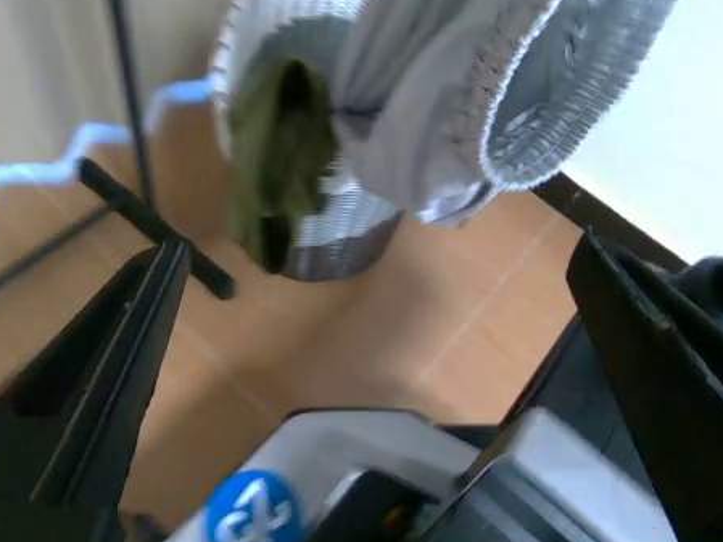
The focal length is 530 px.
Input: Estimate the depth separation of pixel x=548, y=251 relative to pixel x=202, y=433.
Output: 37.6 cm
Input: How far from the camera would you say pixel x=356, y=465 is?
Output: 57.2 cm
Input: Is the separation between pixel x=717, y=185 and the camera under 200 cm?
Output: yes
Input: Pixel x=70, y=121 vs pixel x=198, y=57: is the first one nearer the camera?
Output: yes
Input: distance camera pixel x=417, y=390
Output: 95.5 cm
